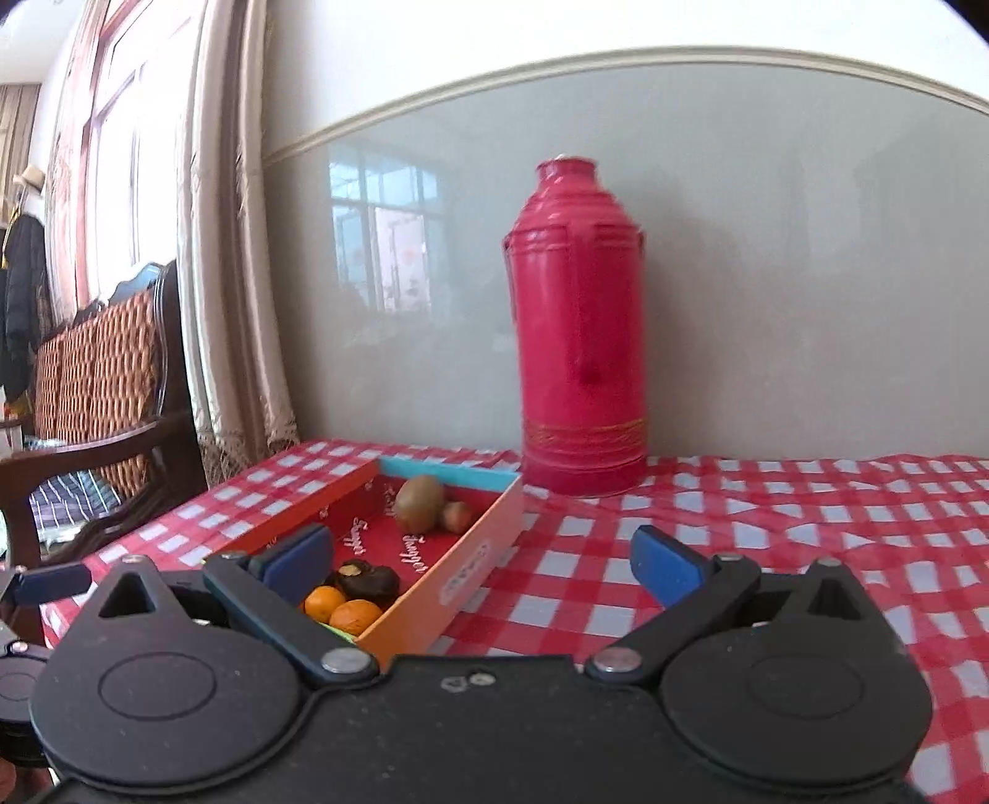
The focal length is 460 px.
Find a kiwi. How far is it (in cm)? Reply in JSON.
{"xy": [420, 495], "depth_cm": 41.6}
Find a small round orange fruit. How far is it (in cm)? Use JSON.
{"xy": [355, 615], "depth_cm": 25.7}
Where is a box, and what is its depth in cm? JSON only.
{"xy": [441, 568], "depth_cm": 28.4}
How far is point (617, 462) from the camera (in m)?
0.469
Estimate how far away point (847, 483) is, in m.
0.399
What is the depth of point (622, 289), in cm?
42.7
